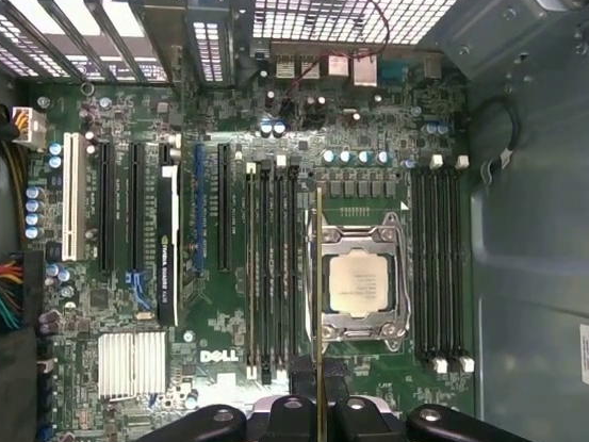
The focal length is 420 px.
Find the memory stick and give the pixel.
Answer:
[320, 273]

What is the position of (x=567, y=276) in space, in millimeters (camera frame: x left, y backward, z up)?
(-151, -233, -31)

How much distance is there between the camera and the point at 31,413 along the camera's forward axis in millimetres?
256

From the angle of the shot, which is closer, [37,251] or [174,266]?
[174,266]

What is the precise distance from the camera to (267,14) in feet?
0.780

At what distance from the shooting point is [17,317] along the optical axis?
10.26 inches

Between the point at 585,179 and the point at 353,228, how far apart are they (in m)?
0.144

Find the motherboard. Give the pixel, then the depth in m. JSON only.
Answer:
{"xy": [217, 379], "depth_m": 0.299}

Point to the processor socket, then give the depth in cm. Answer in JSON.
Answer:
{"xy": [360, 283], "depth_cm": 30.6}

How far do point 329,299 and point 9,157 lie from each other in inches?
9.32

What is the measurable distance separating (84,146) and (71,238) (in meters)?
0.064

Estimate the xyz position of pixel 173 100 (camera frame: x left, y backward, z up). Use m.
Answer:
(0.088, -0.302, 0.087)

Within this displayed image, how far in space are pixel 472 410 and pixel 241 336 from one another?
184mm

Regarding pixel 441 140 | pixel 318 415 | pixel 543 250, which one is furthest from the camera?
pixel 441 140

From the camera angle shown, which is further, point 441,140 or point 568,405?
point 441,140

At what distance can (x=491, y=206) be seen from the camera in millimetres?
309

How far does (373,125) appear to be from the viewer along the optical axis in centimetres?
31.9

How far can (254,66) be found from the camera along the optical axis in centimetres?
30.1

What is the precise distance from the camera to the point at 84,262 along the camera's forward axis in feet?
0.952

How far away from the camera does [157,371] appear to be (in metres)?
0.286
